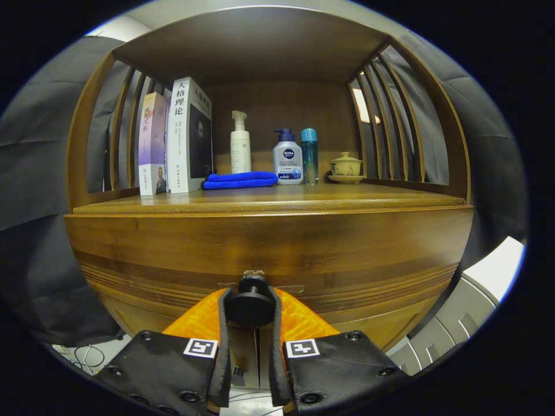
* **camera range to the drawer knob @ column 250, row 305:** 11.4 cm
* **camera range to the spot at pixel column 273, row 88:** 45.6 cm
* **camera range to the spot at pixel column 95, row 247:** 15.6 cm
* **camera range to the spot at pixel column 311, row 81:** 45.1 cm
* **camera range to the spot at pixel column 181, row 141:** 27.4 cm
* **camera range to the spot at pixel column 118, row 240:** 15.7 cm
